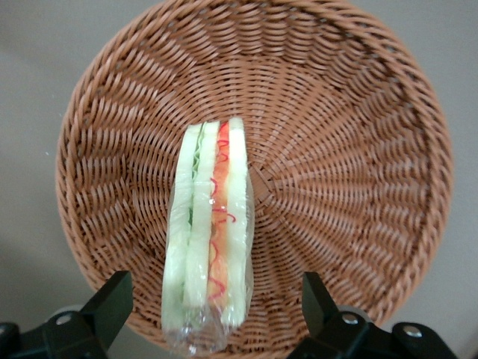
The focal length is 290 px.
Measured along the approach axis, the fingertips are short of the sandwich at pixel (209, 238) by 0.9 centimeters.
